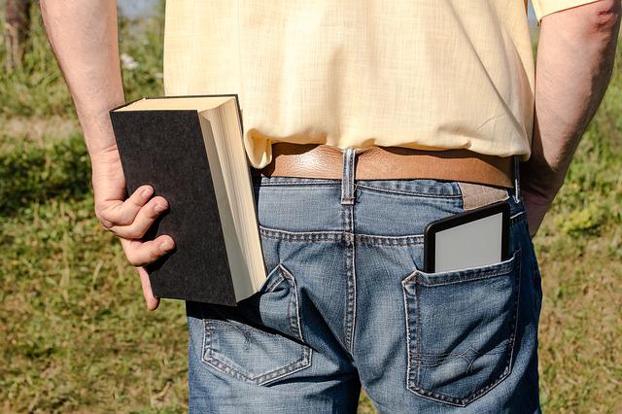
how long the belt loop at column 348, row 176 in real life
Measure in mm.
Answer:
I make the belt loop at column 348, row 176 about 56 millimetres.
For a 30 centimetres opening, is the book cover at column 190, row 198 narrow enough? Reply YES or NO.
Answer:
YES
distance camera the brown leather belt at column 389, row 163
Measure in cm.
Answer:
Looks like 141.9 centimetres.
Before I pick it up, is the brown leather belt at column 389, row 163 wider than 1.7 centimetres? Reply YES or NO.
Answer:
YES
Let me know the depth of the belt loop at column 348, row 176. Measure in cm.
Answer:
It's about 141.6 centimetres away.
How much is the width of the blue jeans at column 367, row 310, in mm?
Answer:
Somewhere near 368 millimetres.
